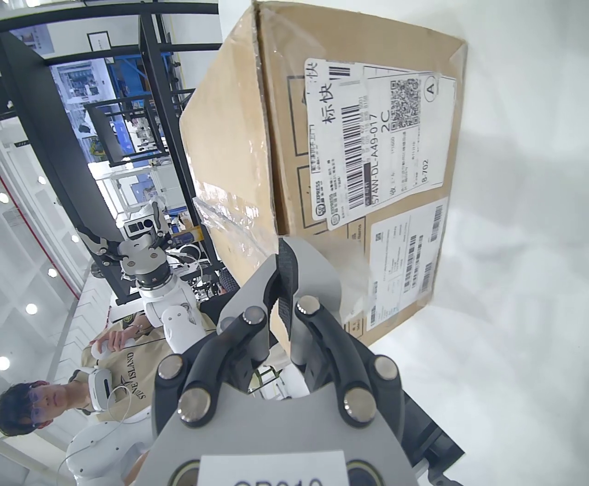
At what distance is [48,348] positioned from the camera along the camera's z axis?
3.696 meters

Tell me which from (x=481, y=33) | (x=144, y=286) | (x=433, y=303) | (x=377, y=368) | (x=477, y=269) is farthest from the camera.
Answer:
(x=144, y=286)

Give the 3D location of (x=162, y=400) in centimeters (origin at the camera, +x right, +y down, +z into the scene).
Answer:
(-3.4, 4.4, 6.2)

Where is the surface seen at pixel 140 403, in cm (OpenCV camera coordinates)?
(-51.2, 57.0, 78.2)

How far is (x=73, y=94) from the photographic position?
6.916 feet

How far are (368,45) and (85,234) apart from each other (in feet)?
1.383

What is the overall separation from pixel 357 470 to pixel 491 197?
0.648 ft

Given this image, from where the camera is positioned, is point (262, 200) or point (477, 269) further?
point (477, 269)

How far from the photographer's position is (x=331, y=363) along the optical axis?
66mm

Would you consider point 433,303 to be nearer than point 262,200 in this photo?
No

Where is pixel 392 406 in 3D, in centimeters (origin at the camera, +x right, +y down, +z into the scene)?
(3.0, 4.5, 6.0)

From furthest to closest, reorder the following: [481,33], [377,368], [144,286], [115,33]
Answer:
1. [115,33]
2. [144,286]
3. [481,33]
4. [377,368]

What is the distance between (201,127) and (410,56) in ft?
0.550

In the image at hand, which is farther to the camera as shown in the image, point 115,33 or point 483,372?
point 115,33

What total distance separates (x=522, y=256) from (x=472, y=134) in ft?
0.321

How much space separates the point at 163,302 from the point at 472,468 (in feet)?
1.792

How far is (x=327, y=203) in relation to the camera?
12.5 cm

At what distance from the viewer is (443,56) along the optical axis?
12.4cm

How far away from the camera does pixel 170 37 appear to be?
7.603 feet

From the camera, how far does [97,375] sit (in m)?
0.784

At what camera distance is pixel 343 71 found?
0.328ft

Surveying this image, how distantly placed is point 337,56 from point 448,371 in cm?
32.6

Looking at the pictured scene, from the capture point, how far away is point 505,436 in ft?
0.662
